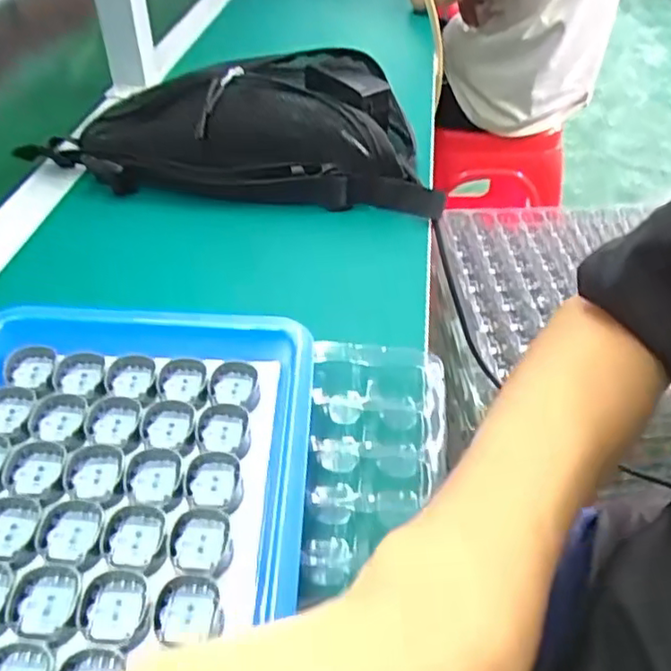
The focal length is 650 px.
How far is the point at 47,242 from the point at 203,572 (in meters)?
0.39

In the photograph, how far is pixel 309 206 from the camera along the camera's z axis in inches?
20.52

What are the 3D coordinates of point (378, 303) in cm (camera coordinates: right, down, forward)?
(3.8, -2.9, 57.7)

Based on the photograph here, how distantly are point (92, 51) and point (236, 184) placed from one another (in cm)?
28.9

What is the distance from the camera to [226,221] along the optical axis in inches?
20.98

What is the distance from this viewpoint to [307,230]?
0.53m

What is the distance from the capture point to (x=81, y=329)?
0.35 m

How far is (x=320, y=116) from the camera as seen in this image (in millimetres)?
530

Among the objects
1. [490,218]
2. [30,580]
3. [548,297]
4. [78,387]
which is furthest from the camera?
[490,218]

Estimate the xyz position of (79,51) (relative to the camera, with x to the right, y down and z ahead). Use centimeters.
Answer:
(-25.9, -28.7, 66.6)

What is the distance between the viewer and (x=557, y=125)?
114.5cm

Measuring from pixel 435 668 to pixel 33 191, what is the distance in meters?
0.51

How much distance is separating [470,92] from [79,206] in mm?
772

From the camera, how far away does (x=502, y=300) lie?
682 millimetres

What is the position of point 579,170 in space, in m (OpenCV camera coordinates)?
(0.648, -0.438, 1.715)

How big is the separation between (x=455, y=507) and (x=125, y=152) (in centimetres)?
43.2

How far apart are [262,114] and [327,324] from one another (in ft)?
0.62

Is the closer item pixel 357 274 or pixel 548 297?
pixel 357 274

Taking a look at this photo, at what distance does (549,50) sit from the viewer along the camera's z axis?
1017 millimetres

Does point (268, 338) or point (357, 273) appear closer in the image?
point (268, 338)

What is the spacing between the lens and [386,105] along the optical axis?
0.55 metres

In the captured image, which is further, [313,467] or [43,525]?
[313,467]

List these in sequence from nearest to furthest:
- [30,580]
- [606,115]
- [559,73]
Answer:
[30,580], [559,73], [606,115]
